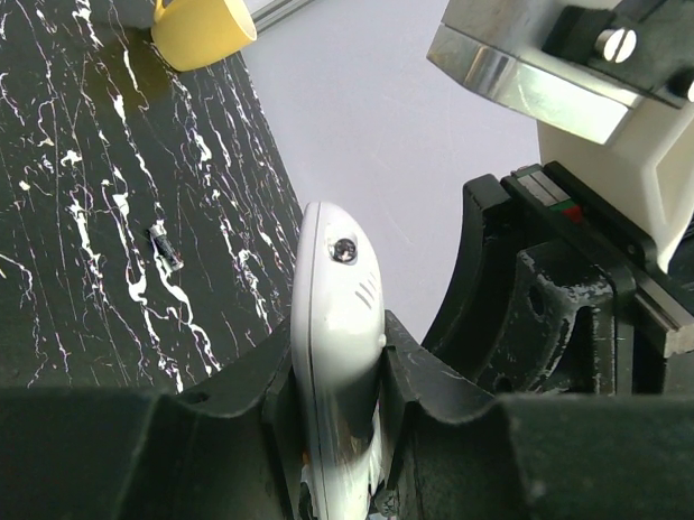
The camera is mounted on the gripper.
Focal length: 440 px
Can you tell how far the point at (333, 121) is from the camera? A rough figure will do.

0.82m

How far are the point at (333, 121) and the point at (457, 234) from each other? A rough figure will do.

0.31m

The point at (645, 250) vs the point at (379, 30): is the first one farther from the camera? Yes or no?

No

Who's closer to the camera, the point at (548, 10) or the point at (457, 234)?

The point at (548, 10)

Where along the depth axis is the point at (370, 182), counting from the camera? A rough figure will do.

0.80m

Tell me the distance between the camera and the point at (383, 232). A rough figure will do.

0.79m

